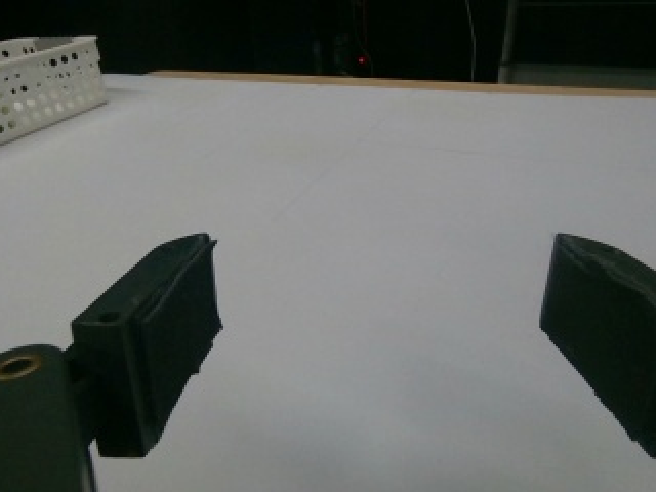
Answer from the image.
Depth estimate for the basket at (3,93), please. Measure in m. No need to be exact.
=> 0.46 m.
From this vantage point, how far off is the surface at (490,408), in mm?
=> 166 mm.
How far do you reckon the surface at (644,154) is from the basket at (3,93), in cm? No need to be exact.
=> 59 cm.
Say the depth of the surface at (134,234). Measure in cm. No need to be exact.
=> 30 cm.
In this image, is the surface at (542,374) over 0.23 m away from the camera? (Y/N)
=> N.
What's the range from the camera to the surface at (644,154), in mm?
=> 322 mm.
